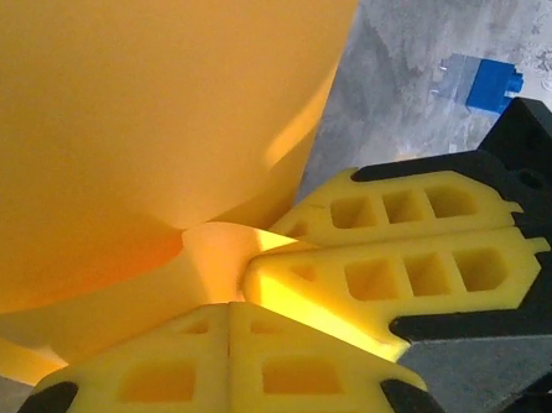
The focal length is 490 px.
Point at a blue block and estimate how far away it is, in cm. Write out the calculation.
Position in the image: (499, 78)
Opposite edges: (488, 110), (505, 64)
Size in the image = sqrt((505 - 488)^2 + (110 - 64)^2) = 49 px
Physical size: about 3.0 cm
Depth = focal length * physical size / size in the image = 490 * 3.0 / 49 = 30.0 cm
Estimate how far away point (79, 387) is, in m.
0.062
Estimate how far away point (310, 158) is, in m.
0.142
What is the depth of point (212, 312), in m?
0.085
